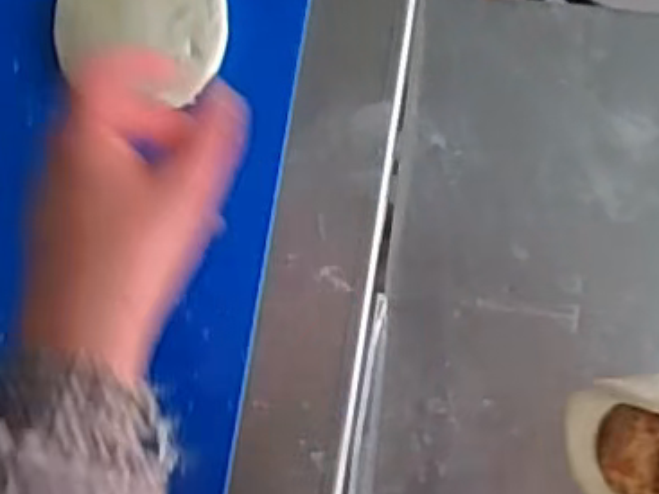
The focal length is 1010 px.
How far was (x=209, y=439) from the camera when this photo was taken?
47.0 cm

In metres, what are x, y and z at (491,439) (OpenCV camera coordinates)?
(0.079, 0.093, 0.506)

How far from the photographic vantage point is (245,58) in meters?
0.491

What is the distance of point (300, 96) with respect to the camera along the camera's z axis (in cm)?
49.3

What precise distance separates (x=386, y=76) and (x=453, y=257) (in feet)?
0.322

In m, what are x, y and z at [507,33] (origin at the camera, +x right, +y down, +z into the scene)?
(0.094, -0.114, 0.532)

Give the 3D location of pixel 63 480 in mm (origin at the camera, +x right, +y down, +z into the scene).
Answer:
(-81, 70, 309)

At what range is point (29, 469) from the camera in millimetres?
307

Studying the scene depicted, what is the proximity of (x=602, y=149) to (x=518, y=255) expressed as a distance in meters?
0.073

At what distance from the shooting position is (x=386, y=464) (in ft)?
1.669

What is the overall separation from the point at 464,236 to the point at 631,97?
4.61 inches

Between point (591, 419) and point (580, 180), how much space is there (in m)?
0.176

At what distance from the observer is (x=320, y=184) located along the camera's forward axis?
491 mm

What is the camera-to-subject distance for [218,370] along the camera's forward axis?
474 millimetres

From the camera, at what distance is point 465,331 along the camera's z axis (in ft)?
1.680

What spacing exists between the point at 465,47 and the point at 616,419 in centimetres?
22.9

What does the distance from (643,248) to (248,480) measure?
0.229m

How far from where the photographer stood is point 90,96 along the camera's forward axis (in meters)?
0.372
